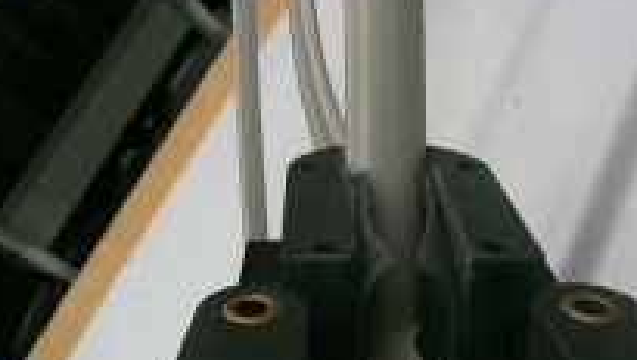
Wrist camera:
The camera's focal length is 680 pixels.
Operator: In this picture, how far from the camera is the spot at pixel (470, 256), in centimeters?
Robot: about 8.0 cm
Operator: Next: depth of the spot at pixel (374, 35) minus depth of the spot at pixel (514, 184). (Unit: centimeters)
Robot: about -14.8 cm
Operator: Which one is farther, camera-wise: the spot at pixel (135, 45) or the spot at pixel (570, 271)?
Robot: the spot at pixel (135, 45)
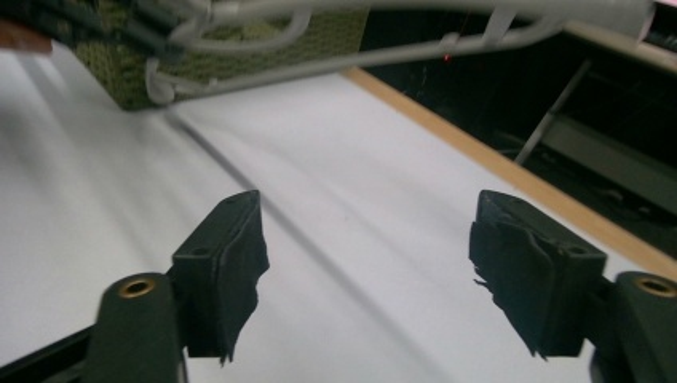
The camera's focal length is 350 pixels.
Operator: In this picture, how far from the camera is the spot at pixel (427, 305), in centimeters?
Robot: about 27.5 cm
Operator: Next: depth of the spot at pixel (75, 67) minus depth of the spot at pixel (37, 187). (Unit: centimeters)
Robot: about 13.7 cm
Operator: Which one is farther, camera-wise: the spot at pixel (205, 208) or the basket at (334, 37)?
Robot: the basket at (334, 37)
